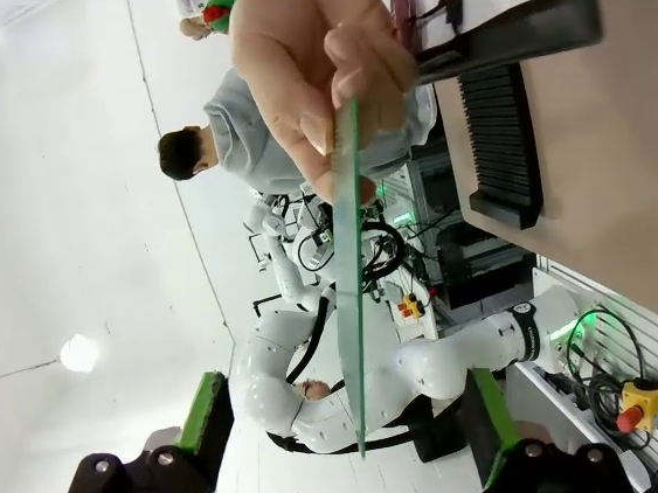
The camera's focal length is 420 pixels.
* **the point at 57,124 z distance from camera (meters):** 4.104
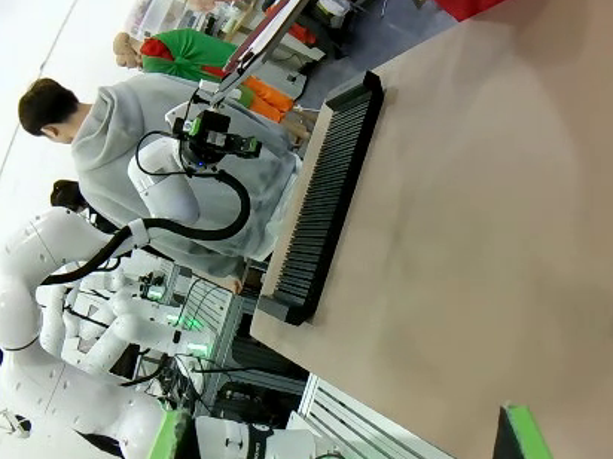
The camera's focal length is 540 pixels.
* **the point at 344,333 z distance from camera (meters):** 0.798
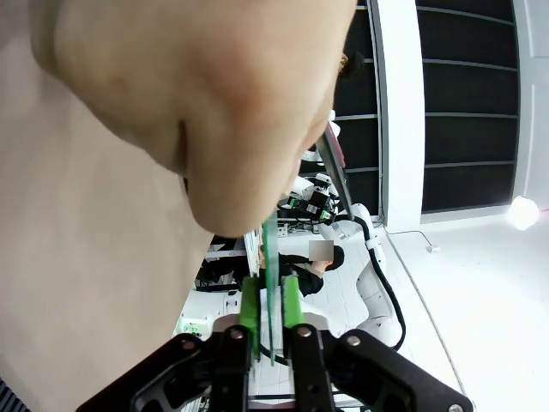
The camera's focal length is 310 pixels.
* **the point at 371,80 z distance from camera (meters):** 4.215
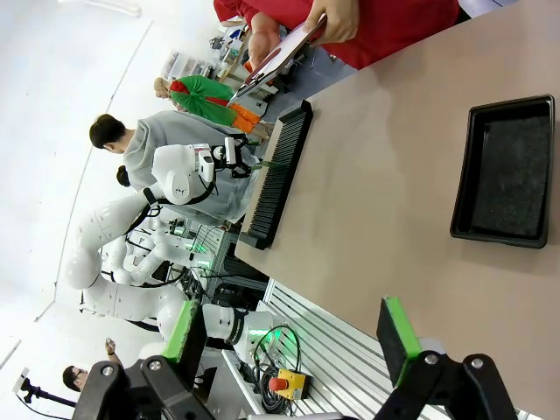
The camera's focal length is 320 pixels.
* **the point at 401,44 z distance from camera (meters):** 0.663
